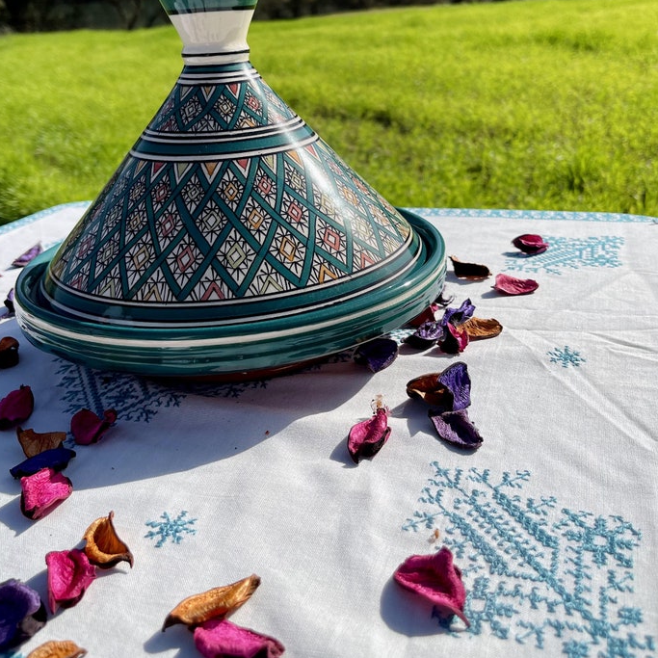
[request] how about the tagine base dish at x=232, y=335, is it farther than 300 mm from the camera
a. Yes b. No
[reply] a.
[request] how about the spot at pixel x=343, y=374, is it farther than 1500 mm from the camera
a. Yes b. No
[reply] b.
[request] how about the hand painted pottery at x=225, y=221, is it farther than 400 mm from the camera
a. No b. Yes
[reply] b.
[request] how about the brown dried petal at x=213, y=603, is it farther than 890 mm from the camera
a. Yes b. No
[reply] b.
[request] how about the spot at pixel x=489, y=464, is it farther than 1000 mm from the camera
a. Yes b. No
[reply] b.
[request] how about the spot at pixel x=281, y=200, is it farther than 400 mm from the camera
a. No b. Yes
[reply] b.
